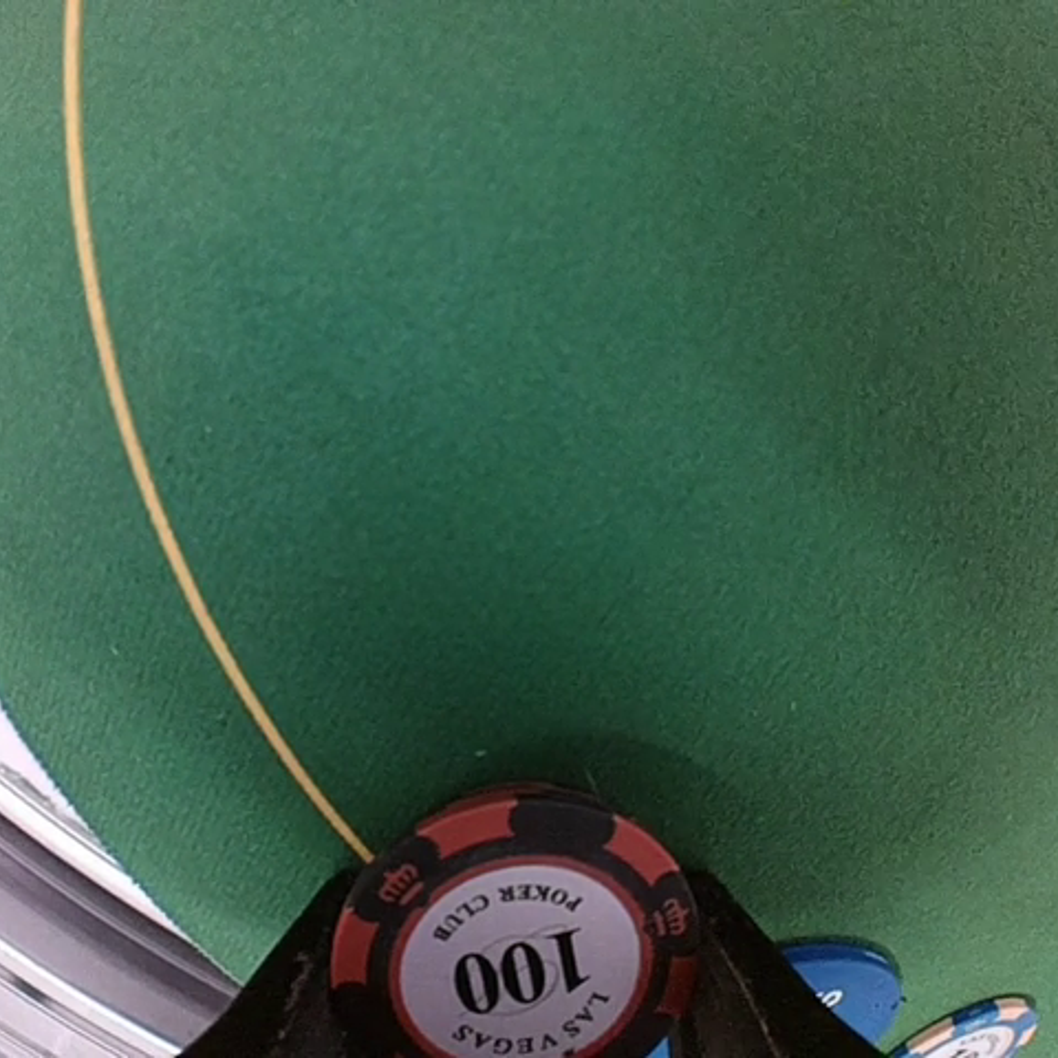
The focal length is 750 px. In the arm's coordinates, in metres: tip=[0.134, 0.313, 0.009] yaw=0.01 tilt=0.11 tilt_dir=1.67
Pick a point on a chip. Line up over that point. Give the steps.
Chip: at (530, 924)
Where the gripper would land: (520, 909)
Offset right in the picture ≈ 0.001 m
Offset up in the picture ≈ 0.019 m
Picture right, in the arm's axes = (cos(yaw), sin(yaw)) = (cos(0.01), sin(0.01)) = (1.000, 0.010)
Picture up, in the arm's axes = (-sin(yaw), cos(yaw)) = (-0.010, 1.000)
Move = offset right × picture right + offset up × picture up = 0.001 × (1.000, 0.010) + 0.019 × (-0.010, 1.000) = (0.001, 0.019) m
New position = tip + move = (0.134, 0.313) + (0.001, 0.019) = (0.135, 0.332) m
Length of the move = √(0.001² + 0.019²) = 0.019 m
Lined up to begin with (within 0.02 m)? 0.019 < 0.02, so yes
